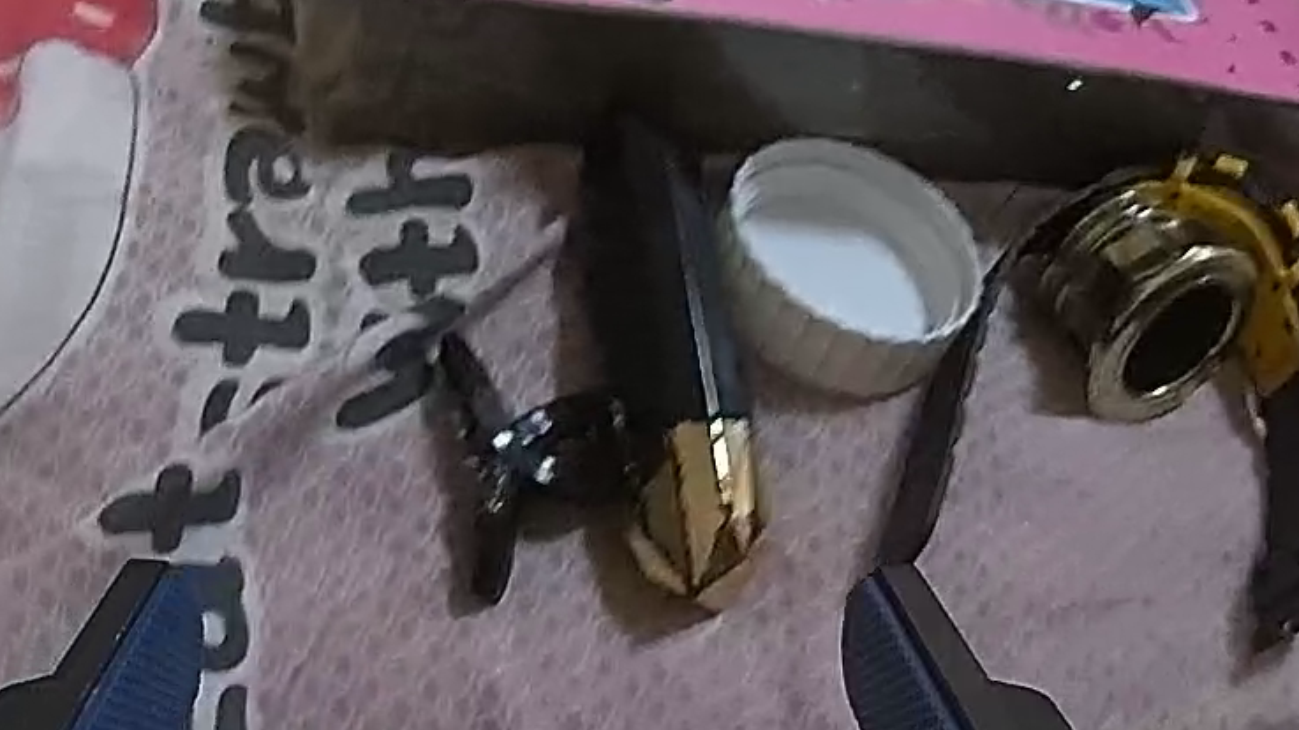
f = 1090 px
A hand sweeping in sideways from the right side of the frame would come level with which one first, the yellow tape measure or the black clip?

The yellow tape measure

If air were blown at the yellow tape measure from the outside inward toward the photo's middle, which way would the yellow tape measure be pushed, left or right?

Left

If I put my fingers on the left side of the black clip, from the camera's view, are they between the black clip and the white lid?

No

